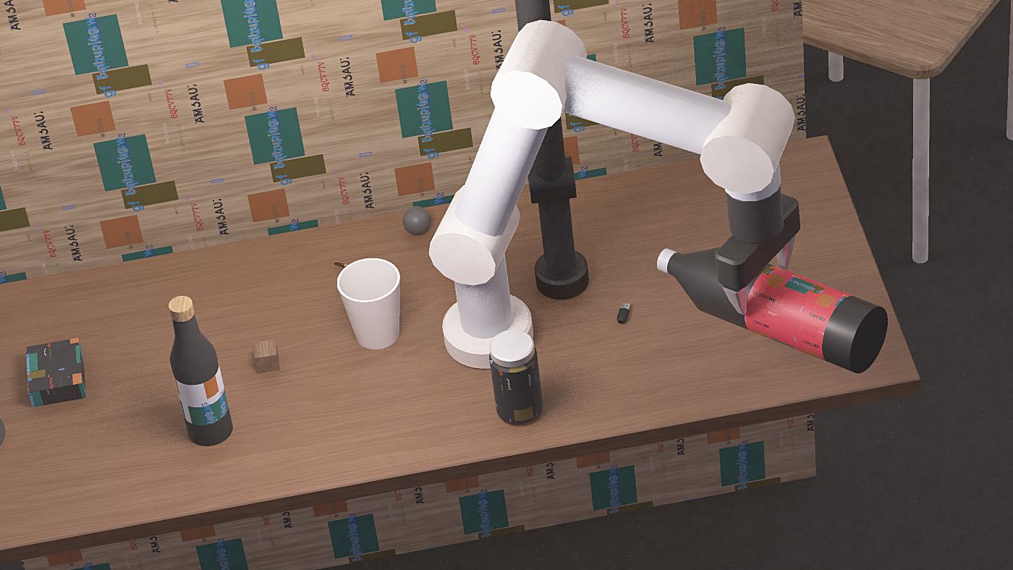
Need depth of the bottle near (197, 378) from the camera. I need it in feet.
Roughly 12 feet.
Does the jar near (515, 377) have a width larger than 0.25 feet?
no
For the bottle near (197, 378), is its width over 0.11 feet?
yes
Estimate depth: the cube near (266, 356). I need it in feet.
Maybe 13 feet.
